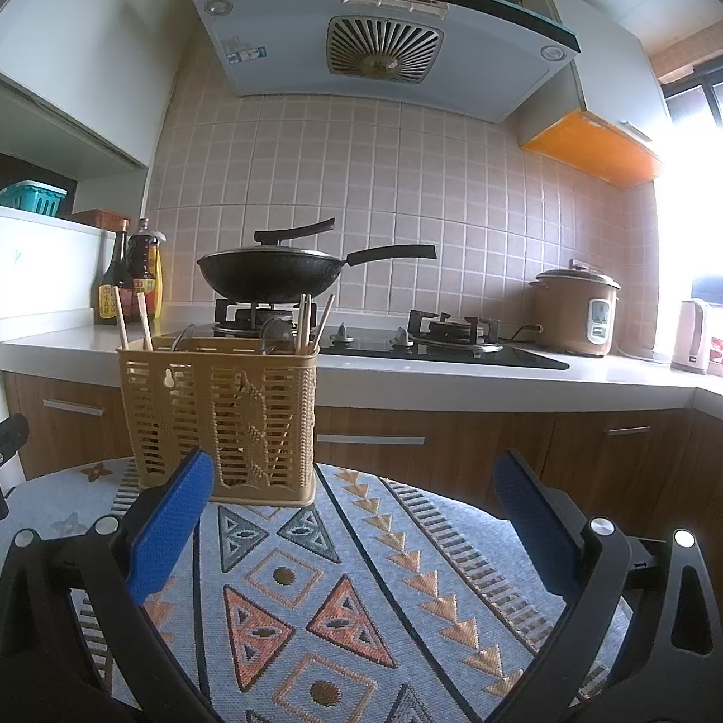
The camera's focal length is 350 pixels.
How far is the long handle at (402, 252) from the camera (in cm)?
66.2
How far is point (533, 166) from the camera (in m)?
0.948
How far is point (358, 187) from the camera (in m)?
0.933
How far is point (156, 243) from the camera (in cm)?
81.6
